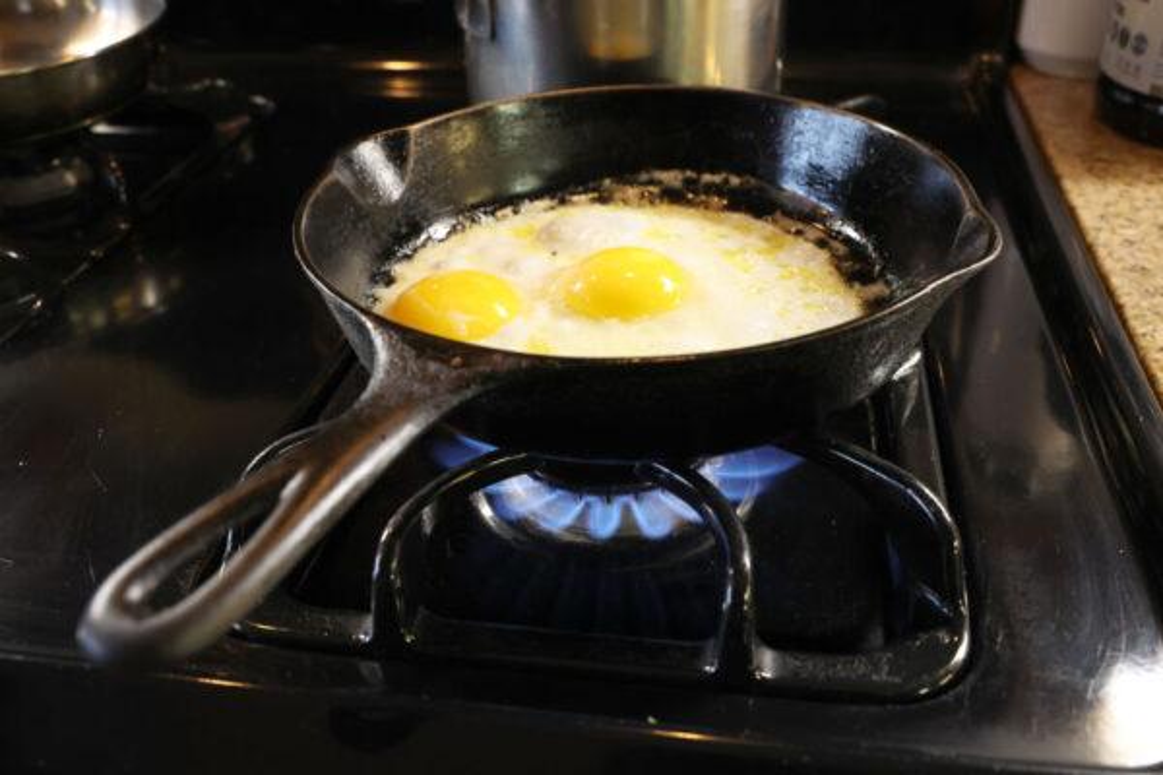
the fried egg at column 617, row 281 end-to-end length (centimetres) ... 14.2
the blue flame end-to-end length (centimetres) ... 9.7
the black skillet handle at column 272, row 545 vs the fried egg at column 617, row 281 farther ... fried egg
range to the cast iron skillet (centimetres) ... 36.6
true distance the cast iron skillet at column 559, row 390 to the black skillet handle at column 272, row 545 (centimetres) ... 7.8
